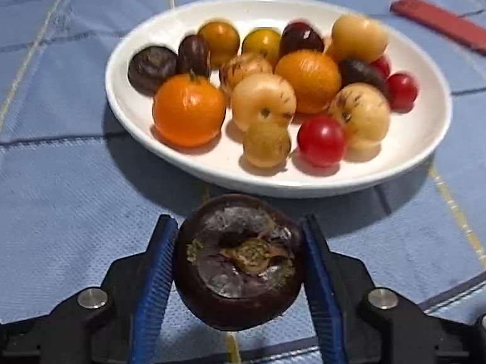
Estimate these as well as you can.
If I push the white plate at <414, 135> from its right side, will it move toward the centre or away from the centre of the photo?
Toward the centre
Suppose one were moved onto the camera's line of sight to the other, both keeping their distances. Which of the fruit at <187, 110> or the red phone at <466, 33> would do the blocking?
The fruit
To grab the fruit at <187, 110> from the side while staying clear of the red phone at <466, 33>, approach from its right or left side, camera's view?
Left
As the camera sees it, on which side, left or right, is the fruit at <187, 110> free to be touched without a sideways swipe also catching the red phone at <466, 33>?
Left
